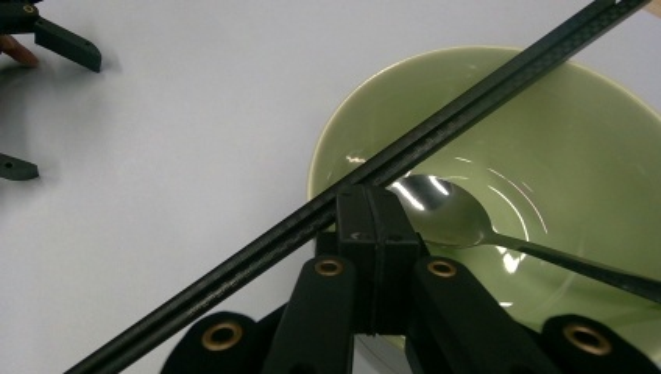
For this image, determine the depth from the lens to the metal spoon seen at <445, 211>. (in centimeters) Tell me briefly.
14.2 cm.
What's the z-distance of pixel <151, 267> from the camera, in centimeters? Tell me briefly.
Close to 18.4 cm.
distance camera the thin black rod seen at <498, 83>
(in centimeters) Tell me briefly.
Its depth is about 11.0 cm.
